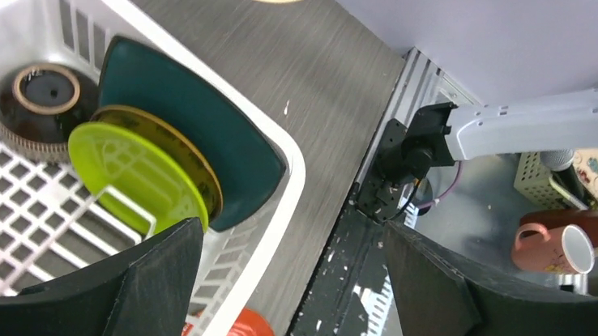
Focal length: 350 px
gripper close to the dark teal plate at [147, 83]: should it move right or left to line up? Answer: Left.
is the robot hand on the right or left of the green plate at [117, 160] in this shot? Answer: Right.
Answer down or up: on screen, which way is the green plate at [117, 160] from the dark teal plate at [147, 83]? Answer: Down.
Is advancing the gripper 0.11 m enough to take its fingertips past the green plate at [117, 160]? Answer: No.
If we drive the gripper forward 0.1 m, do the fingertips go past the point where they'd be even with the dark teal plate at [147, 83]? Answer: No.
